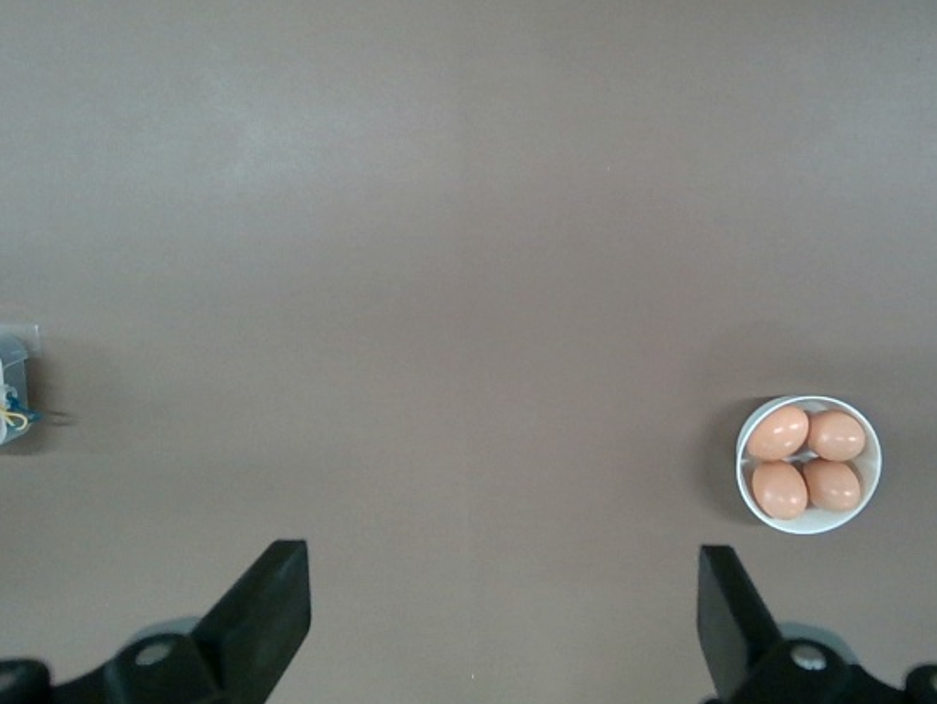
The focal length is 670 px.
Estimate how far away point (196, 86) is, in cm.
54.8
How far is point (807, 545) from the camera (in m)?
0.598
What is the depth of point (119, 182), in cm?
56.1
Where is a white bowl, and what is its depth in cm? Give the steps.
Location: (817, 521)
Opposite edges: (737, 464), (881, 464)
Span in pixels = 881 - 737 = 144 px
Actual span ≈ 11.6 cm
Depth = focal length * actual span / span in pixels = 670 * 11.6 / 144 = 54.0 cm
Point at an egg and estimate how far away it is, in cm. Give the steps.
Location: (779, 490)
Opposite edges: (779, 462), (779, 519)
Span in pixels = 519 - 462 = 57 px
Actual span ≈ 4.6 cm
Depth = focal length * actual span / span in pixels = 670 * 4.6 / 57 = 54.1 cm
